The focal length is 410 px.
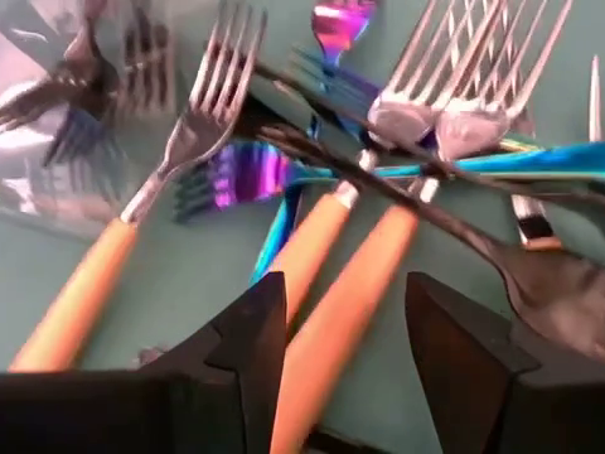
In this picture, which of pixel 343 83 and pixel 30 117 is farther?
pixel 30 117

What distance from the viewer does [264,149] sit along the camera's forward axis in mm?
149

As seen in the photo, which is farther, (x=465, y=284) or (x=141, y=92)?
(x=141, y=92)

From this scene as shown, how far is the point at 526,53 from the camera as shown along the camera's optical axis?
0.500 ft

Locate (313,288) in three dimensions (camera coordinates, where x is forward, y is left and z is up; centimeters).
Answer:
(13.7, -0.4, -2.0)

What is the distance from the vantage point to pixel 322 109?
0.515 ft

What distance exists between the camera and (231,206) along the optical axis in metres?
0.159

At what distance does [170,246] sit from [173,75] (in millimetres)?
80

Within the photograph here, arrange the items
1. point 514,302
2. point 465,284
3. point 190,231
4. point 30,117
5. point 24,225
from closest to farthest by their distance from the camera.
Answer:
point 514,302 < point 465,284 < point 190,231 < point 24,225 < point 30,117

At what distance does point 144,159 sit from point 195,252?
0.168 ft

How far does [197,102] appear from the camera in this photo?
166mm

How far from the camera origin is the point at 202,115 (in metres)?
0.163

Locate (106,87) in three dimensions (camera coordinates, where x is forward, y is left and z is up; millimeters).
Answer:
(189, 90, 64)

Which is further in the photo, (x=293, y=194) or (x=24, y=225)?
(x=24, y=225)

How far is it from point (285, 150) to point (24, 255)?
121mm

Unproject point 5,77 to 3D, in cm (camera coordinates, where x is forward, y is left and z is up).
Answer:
(21.7, 15.8, 7.9)

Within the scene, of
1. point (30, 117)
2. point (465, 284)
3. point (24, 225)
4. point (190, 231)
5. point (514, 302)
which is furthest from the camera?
point (30, 117)

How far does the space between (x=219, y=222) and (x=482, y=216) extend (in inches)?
3.71

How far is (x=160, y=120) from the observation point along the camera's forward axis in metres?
0.178

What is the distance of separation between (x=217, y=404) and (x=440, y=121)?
122mm

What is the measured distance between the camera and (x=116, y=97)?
186 mm

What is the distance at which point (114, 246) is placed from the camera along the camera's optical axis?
5.89 inches

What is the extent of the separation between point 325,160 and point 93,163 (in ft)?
0.347
